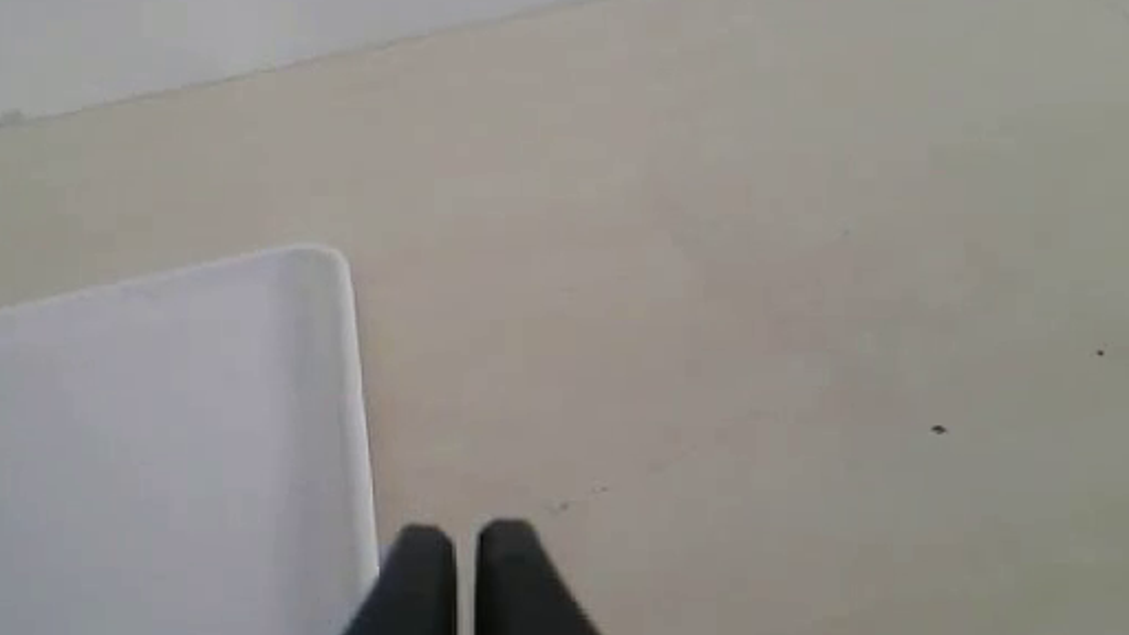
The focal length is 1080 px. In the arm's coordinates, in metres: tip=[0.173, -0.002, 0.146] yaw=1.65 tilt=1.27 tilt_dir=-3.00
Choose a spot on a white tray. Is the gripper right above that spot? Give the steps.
White tray: pixel (93, 532)
Where the gripper would land: below the image
Offset right in the image ≈ -0.162 m
Offset up in the image ≈ 0.176 m
Image right, in the arm's axes = (cos(yaw), sin(yaw)) = (cos(1.65), sin(1.65)) = (-0.079, 0.997)
Image up, in the arm's axes = (-sin(yaw), cos(yaw)) = (-0.997, -0.079)
Move = offset right * image right + offset up * image up = -0.162 * (-0.079, 0.997) + 0.176 * (-0.997, -0.079) = (-0.163, -0.175) m
New position = tip + move = (0.173, -0.002) + (-0.163, -0.175) = (0.010, -0.177) m
Length of the move = sqrt((-0.163)^2 + (-0.175)^2) = 0.239 m
Lined up (within 0.02 m)? 0.239 >= 0.02, so no
